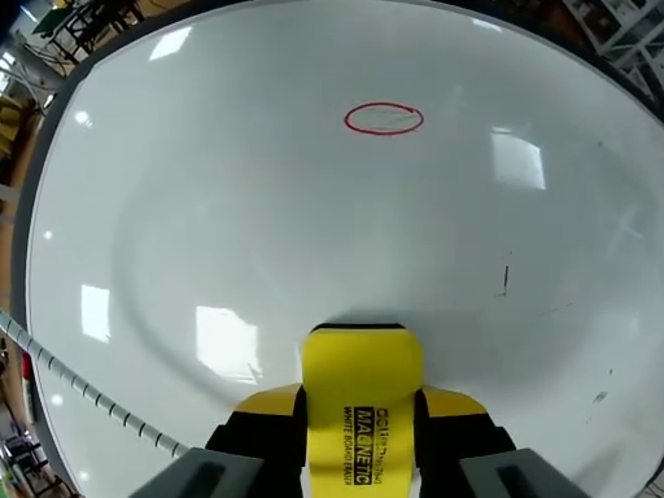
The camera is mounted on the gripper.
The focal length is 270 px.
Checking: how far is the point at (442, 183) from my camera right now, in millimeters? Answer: Approximately 135 mm.
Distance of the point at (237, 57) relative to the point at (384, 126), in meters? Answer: Approximately 0.126 m.
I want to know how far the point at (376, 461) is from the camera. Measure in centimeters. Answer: Approximately 8.3 cm.
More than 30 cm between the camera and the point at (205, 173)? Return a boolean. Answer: False
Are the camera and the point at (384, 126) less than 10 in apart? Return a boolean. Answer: True
